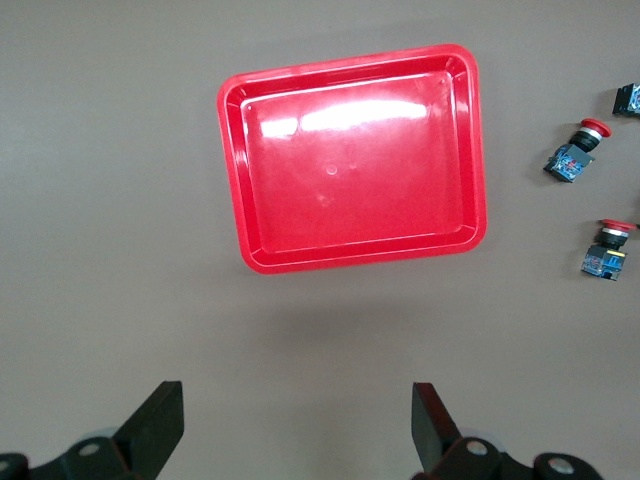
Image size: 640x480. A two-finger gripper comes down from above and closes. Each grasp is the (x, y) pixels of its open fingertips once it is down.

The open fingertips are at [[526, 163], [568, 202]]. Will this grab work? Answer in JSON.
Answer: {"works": false, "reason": "slips"}

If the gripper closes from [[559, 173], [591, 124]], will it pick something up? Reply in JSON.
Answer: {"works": false, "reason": "finger_hits_object"}

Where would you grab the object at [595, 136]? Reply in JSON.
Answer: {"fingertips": [[546, 135], [601, 163]]}

